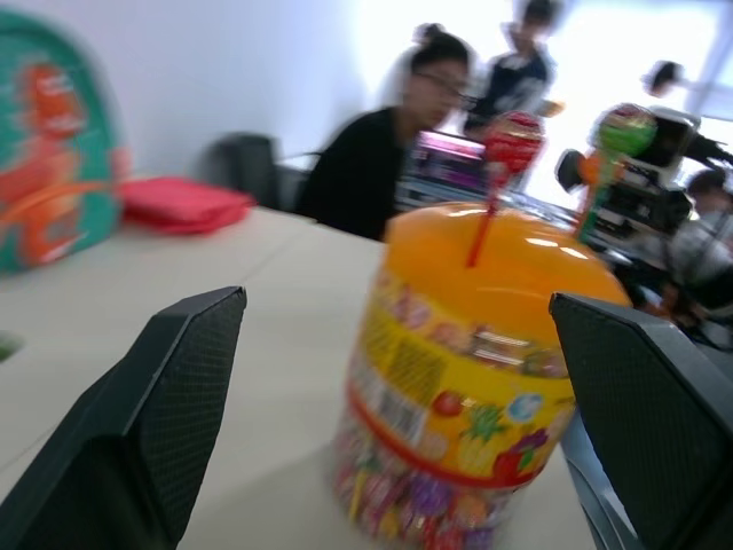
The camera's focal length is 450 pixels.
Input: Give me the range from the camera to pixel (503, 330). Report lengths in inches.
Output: Somewhere near 8.0 in.
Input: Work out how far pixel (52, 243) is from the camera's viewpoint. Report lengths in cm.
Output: Close to 49.0 cm.
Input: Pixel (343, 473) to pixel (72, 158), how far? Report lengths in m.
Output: About 0.449 m apart.
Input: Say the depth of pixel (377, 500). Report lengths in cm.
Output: Close to 27.1 cm.
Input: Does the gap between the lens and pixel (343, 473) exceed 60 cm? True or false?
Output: False
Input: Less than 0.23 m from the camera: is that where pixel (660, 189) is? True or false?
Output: False
